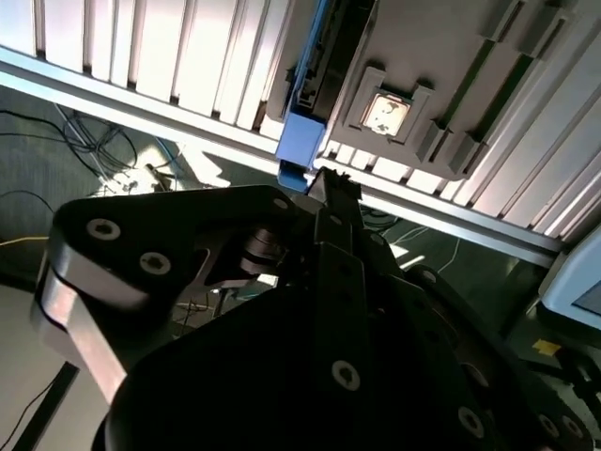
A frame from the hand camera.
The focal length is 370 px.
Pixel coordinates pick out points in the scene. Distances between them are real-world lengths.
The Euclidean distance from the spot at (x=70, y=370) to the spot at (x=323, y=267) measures 118.9 cm.
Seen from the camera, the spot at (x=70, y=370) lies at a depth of 101.5 cm.
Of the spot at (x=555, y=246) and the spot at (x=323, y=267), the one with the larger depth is the spot at (x=555, y=246).
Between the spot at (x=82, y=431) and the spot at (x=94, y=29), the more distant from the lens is the spot at (x=82, y=431).
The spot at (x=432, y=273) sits 12.4 cm from the camera.
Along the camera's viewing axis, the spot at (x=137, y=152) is 124.6 cm out.
